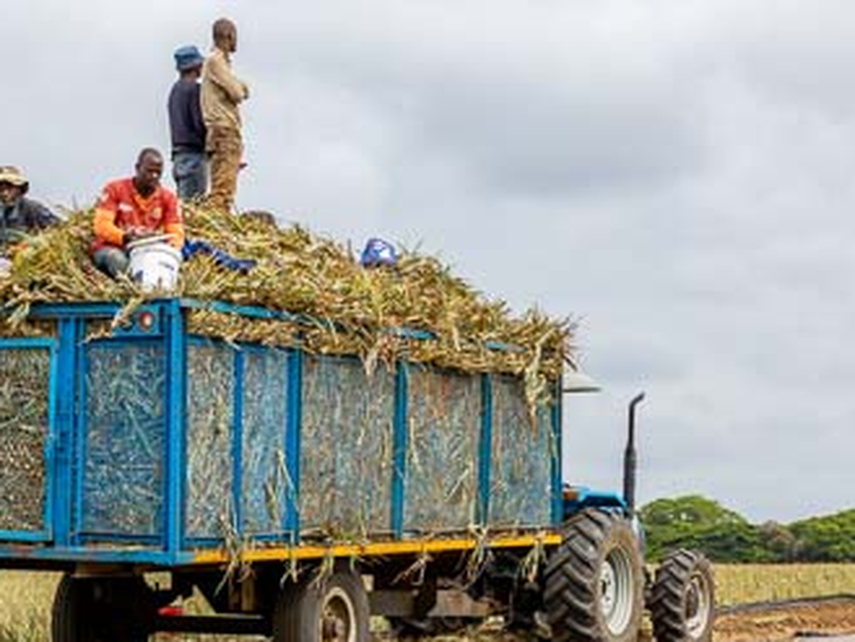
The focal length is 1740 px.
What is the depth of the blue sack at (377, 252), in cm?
1202.7
